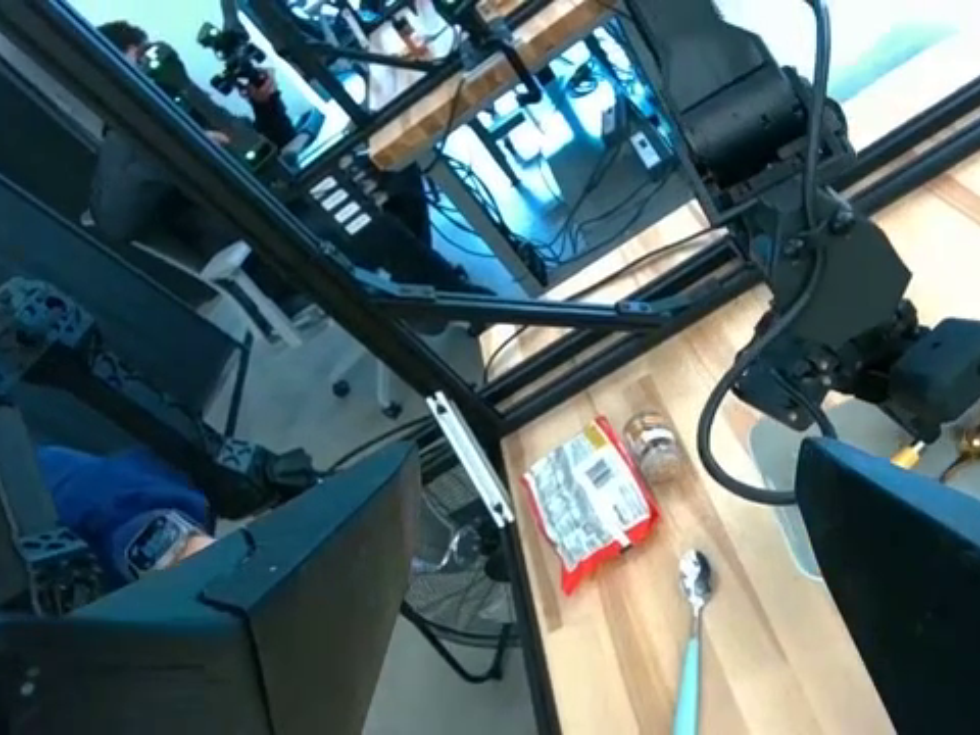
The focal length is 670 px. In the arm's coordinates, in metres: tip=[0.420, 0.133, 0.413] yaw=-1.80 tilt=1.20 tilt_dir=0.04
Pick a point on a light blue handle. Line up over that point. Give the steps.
Light blue handle: at (689, 695)
Going straight down, the gripper lands: below the picture
Offset right in the picture ≈ -0.171 m
Offset up in the picture ≈ 0.091 m
Picture right, in the arm's axes = (cos(yaw), sin(yaw)) = (cos(-1.80), sin(-1.80)) = (-0.227, -0.974)
Picture up, in the arm's axes = (-sin(yaw), cos(yaw)) = (0.974, -0.227)
Move = offset right × picture right + offset up × picture up = -0.171 × (-0.227, -0.974) + 0.091 × (0.974, -0.227) = (0.127, 0.146) m
New position = tip + move = (0.420, 0.133) + (0.127, 0.146) = (0.547, 0.279) m
Distance to move = √(0.127² + 0.146²) = 0.194 m
Lined up to begin with (within 0.02 m)? 0.194 ≥ 0.02, so no
